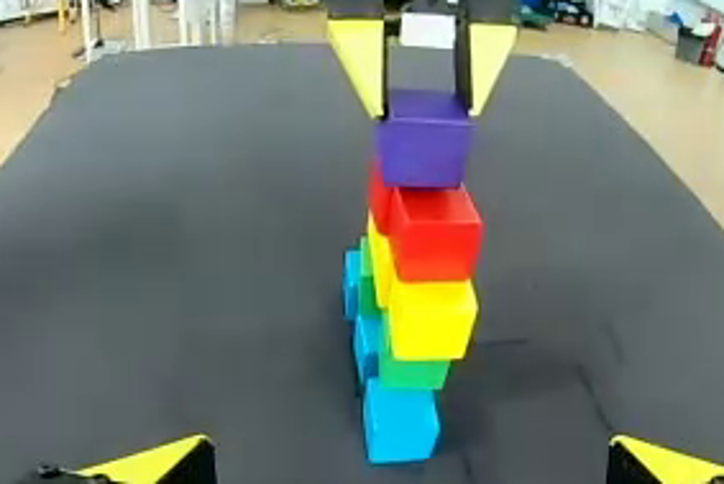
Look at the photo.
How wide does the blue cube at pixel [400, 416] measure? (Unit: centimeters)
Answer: 3.3 cm.
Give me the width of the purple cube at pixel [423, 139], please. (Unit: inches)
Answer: 1.3 in.
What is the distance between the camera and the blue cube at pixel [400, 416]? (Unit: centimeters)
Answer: 23.6 cm.
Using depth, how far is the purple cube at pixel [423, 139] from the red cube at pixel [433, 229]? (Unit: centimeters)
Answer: 3.3 cm.
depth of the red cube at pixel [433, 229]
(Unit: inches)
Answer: 7.9 in.
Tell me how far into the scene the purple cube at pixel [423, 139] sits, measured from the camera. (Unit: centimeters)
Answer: 19.3 cm.
